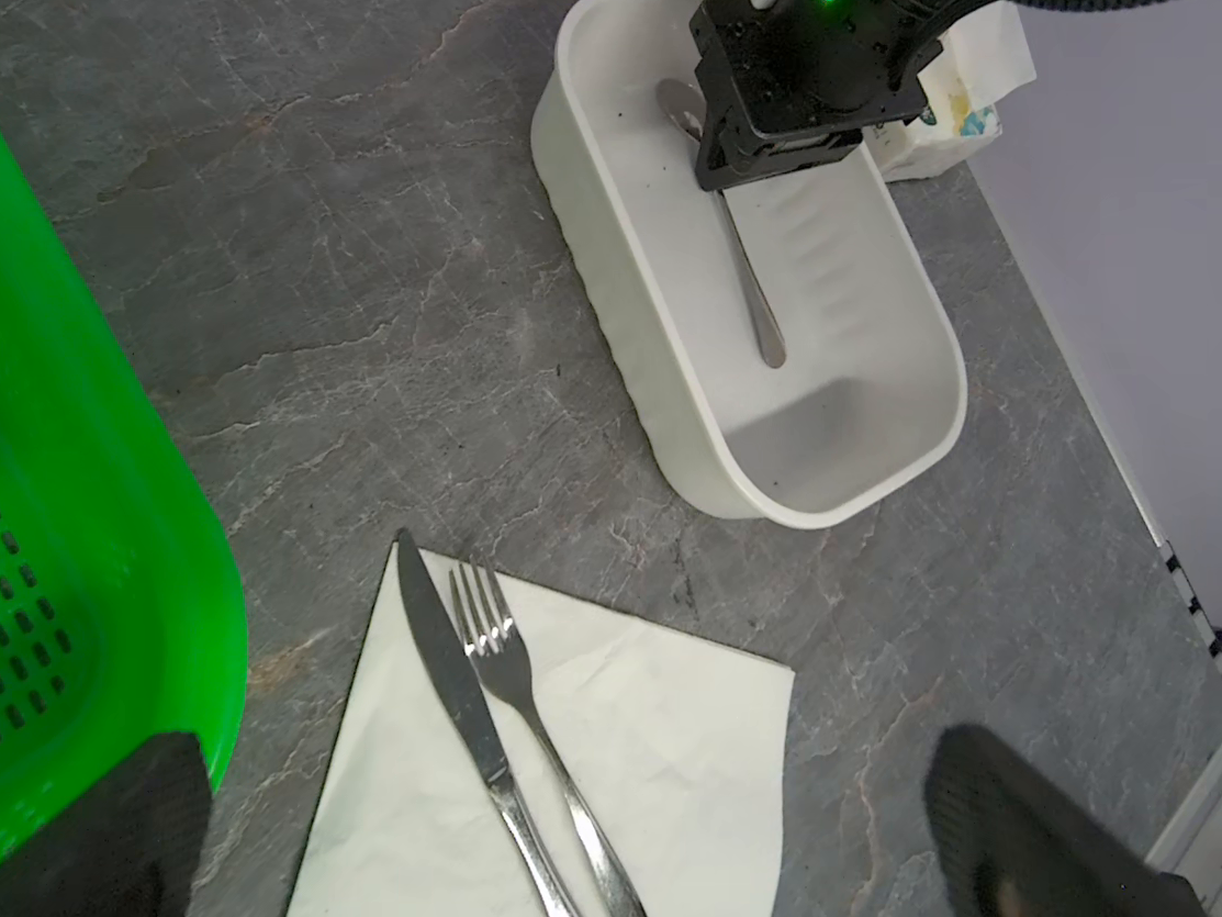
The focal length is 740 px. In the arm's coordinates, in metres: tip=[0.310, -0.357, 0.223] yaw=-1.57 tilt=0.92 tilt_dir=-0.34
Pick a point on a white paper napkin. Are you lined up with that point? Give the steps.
White paper napkin: pixel (683, 735)
Going straight down, the gripper lands at: (315, 713)
Gap right in the picture ≈ 0.157 m
Gap up in the picture ≈ -0.012 m
Picture right, in the arm's axes = (cos(yaw), sin(yaw)) = (cos(-1.57), sin(-1.57)) = (0.001, -1.000)
Picture up, in the arm's axes = (-sin(yaw), cos(yaw)) = (1.000, 0.001)
Move = gap right × picture right + gap up × picture up = 0.157 × (0.001, -1.000) + (-0.012) × (1.000, 0.001) = (-0.012, -0.157) m
Target = tip + move = (0.310, -0.357) + (-0.012, -0.157) = (0.298, -0.514) m
Distance to move = √((-0.012)² + (-0.157)²) = 0.157 m
Lined up (within 0.02 m)? 0.157 ≥ 0.02, so no
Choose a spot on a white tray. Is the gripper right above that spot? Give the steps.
White tray: pixel (581, 221)
Going straight down, the gripper lands at: (315, 713)
Gap right in the picture ≈ 0.096 m
Gap up in the picture ≈ 0.197 m
Picture right, in the arm's axes = (cos(yaw), sin(yaw)) = (cos(-1.57), sin(-1.57)) = (0.001, -1.000)
Picture up, in the arm's axes = (-sin(yaw), cos(yaw)) = (1.000, 0.001)
Move = gap right × picture right + gap up × picture up = 0.096 × (0.001, -1.000) + 0.197 × (1.000, 0.001) = (0.197, -0.096) m
Target = tip + move = (0.310, -0.357) + (0.197, -0.096) = (0.507, -0.453) m
Distance to move = √(0.197² + (-0.096)²) = 0.219 m
Lined up (within 0.02 m)? 0.219 ≥ 0.02, so no
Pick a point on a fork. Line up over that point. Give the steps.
Fork: pixel (535, 735)
Going straight down, the gripper lands at: (315, 713)
Gap right in the picture ≈ 0.085 m
Gap up in the picture ≈ -0.010 m
Picture right, in the arm's axes = (cos(yaw), sin(yaw)) = (cos(-1.57), sin(-1.57)) = (0.001, -1.000)
Picture up, in the arm's axes = (-sin(yaw), cos(yaw)) = (1.000, 0.001)
Move = gap right × picture right + gap up × picture up = 0.085 × (0.001, -1.000) + (-0.010) × (1.000, 0.001) = (-0.010, -0.085) m
Target = tip + move = (0.310, -0.357) + (-0.010, -0.085) = (0.300, -0.442) m
Distance to move = √((-0.010)² + (-0.085)²) = 0.086 m
Lined up to begin with (within 0.02 m)? 0.086 ≥ 0.02, so no
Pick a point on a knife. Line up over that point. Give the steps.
Knife: pixel (466, 709)
Going straight down, the gripper lands at: (315, 713)
Gap right in the picture ≈ 0.057 m
Gap up in the picture ≈ 0.000 m
Picture right, in the arm's axes = (cos(yaw), sin(yaw)) = (cos(-1.57), sin(-1.57)) = (0.001, -1.000)
Picture up, in the arm's axes = (-sin(yaw), cos(yaw)) = (1.000, 0.001)
Move = gap right × picture right + gap up × picture up = 0.057 × (0.001, -1.000) + 0.000 × (1.000, 0.001) = (0.000, -0.057) m
Target = tip + move = (0.310, -0.357) + (0.000, -0.057) = (0.310, -0.414) m
Distance to move = √(0.000² + (-0.057)²) = 0.057 m
Lined up to begin with (within 0.02 m)? 0.057 ≥ 0.02, so no
